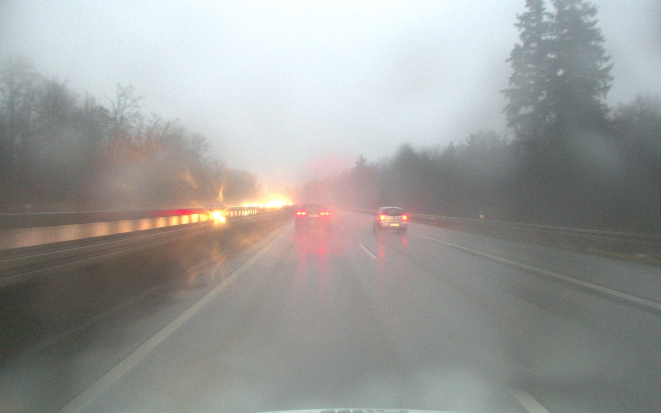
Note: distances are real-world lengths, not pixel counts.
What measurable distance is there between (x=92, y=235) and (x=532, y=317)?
7.41m

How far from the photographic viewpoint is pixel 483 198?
3361 cm

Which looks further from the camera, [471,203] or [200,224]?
[471,203]

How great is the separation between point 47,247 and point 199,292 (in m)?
2.47

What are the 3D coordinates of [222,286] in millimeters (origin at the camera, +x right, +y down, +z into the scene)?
(-2145, 1489, 10475)

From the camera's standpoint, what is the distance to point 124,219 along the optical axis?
435 inches

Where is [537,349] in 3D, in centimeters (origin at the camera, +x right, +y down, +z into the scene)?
(220, 152, 604)

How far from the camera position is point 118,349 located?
232 inches

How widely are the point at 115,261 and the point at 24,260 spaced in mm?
4369

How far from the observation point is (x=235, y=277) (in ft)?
38.3

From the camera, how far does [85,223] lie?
951cm

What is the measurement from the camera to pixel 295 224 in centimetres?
2743

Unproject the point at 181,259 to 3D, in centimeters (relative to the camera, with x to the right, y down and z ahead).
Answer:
(-316, 110, 1138)

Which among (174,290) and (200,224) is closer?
(174,290)

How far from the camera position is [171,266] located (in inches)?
412

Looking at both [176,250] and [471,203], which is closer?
[176,250]

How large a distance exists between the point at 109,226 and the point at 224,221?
1347cm

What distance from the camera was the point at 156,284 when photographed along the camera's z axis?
9.52 meters

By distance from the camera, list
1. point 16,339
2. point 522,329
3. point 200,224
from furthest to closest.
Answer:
point 200,224
point 522,329
point 16,339

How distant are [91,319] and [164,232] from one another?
8.34 m

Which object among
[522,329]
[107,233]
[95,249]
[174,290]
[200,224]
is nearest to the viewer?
[522,329]

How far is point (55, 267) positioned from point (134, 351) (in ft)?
8.83

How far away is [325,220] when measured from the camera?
1082 inches
